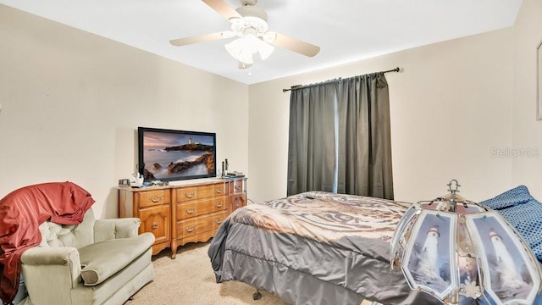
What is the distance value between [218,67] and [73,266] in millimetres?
2982

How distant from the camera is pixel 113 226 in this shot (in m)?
2.45

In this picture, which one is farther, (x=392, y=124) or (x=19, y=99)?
(x=392, y=124)

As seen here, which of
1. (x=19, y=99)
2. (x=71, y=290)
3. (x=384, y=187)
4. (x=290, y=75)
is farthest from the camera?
(x=290, y=75)

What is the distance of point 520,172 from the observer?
2.20 meters

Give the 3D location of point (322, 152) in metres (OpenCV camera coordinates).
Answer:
(0.78, 0.01, 3.76)

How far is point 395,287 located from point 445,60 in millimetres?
2665

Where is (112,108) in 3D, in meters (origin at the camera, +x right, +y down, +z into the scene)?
(-1.87, -0.51, 2.90)

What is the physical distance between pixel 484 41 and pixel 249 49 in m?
2.54

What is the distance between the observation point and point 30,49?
2.35 meters

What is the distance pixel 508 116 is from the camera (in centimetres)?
253

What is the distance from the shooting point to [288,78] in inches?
165

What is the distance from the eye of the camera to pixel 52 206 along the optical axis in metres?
2.14

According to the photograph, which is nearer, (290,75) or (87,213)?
(87,213)

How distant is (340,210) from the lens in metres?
2.34

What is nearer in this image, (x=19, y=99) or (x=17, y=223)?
(x=17, y=223)

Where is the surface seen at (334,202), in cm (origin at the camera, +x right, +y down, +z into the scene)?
(69, 55, 271)

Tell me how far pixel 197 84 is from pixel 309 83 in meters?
1.77

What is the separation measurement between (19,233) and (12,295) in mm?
418

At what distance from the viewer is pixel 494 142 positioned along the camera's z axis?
2.60 m

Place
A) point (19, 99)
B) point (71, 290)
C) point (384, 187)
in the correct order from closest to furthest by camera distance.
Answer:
point (71, 290) → point (19, 99) → point (384, 187)

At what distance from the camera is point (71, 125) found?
2.59 m

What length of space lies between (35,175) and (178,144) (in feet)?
4.95
